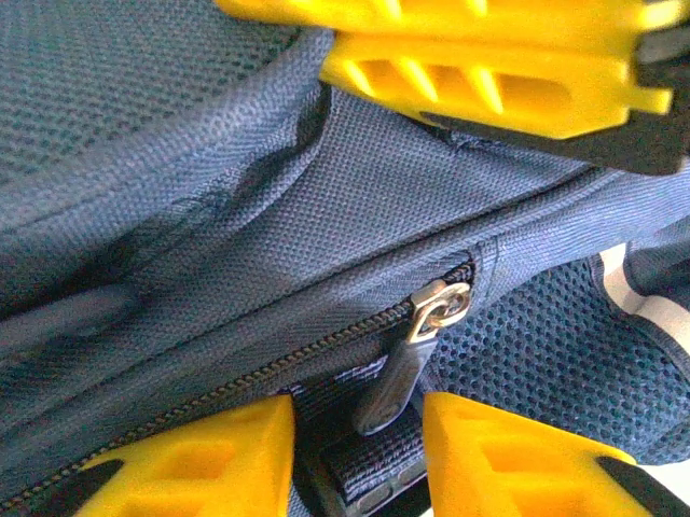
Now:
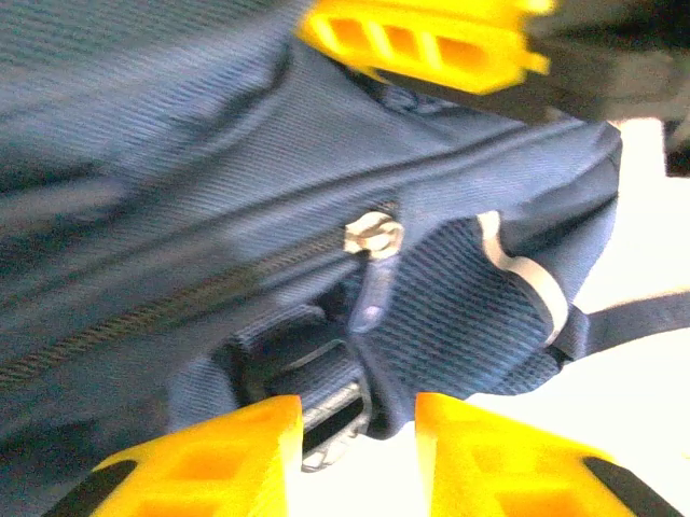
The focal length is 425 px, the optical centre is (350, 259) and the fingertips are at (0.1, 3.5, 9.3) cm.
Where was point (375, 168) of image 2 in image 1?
[444, 226]
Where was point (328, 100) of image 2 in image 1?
[375, 147]
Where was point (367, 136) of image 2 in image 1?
[428, 187]
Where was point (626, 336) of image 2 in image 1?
out of view
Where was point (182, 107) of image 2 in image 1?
[199, 183]
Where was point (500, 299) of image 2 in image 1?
[626, 354]
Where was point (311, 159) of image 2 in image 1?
[357, 227]
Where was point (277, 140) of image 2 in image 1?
[314, 208]
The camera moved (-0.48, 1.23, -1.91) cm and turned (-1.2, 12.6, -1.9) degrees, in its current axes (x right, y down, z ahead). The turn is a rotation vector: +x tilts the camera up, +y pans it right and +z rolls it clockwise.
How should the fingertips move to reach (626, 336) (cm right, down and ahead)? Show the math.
In image 1: out of view, so can't triangulate
Depth ≈ 27.3 cm
Right of the camera ≈ 18.0 cm
Down from the camera ≈ 5.1 cm
From the fingertips = (right, down, depth) - fingertips = (18.0, 5.1, 27.3) - (0.1, 3.5, 9.3) = (17.9, 1.6, 18.0) cm
If I closed now, would that point be between the fingertips? no
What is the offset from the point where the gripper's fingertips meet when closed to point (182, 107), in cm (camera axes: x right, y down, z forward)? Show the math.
In image 1: (199, 183)
Lens distortion: small
Without the rotation = (199, 183) rotated by (1.2, -12.6, 1.9) degrees = (85, 157)
Parallax in x = 85 - 182 = -97 px
Pixels from centre = 85 - 350 = -265 px
Depth = (focal length × move right - pixels from centre × move ahead) / parallax = (425 × (-0.48) - (-265) × (-1.91)) / (-97) = (-204 - 506.15) / (-97) = -710.15 / (-97) = 7.3 cm
Right of the camera = (x - centre x) × depth / focal length = (182 - 350) × 7.3 / 425 = -2.9 cm
Down from the camera = (y - centre y) × depth / focal length = (107 - 259) × 7.3 / 425 = -2.6 cm
From the fingertips = (right, down, depth) - fingertips = (-2.9, -2.6, 7.3) - (0.1, 3.5, 9.3) = (-3.0, -6.1, -2.0) cm
If I closed now, would that point be between the fingertips? no
